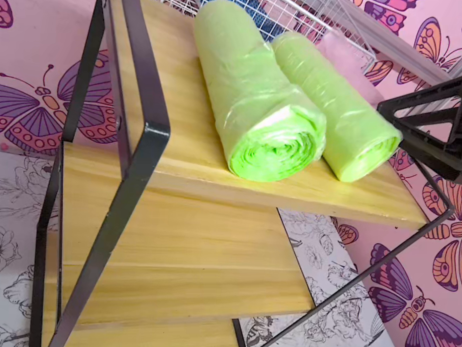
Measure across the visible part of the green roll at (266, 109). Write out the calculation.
Real size ≈ 12.8 cm
Edges: (232, 2), (287, 176)
Size in pixels = sqrt((287 - 232)^2 + (176 - 2)^2) = 182 px
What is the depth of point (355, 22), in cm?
53.8
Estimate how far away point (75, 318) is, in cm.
25.3
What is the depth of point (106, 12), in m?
0.210
